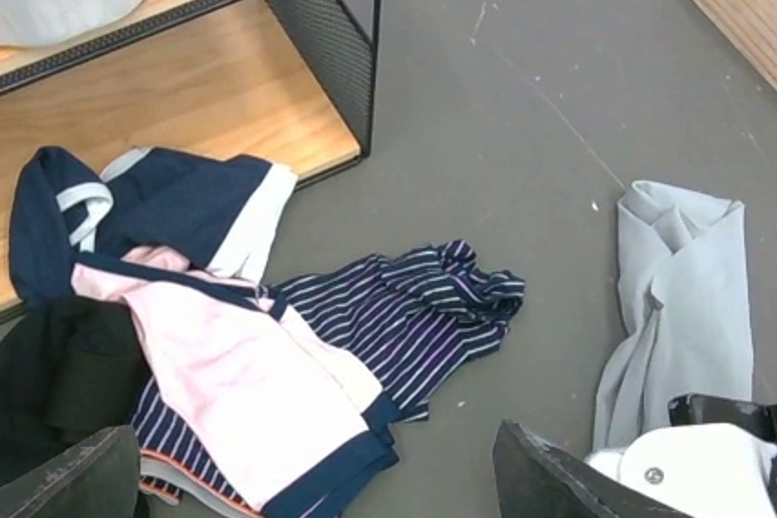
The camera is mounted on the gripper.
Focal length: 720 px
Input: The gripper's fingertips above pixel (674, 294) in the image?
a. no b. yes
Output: a
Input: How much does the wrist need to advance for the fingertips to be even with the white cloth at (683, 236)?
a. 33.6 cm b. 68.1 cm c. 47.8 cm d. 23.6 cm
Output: d
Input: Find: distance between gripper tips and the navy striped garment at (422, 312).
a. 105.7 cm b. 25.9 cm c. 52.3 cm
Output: b
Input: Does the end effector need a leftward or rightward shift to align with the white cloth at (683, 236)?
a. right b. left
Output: a
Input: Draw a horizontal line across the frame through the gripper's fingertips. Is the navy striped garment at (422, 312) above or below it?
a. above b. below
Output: a
